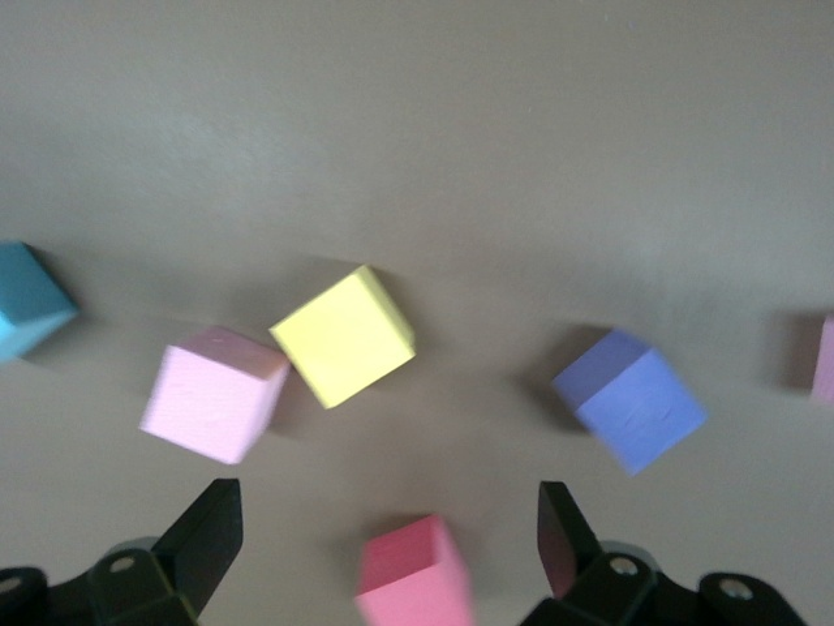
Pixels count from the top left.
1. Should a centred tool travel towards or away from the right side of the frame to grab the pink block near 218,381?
away from
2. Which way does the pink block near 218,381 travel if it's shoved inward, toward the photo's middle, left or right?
right
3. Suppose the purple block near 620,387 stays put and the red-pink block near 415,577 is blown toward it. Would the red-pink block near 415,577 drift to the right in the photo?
yes
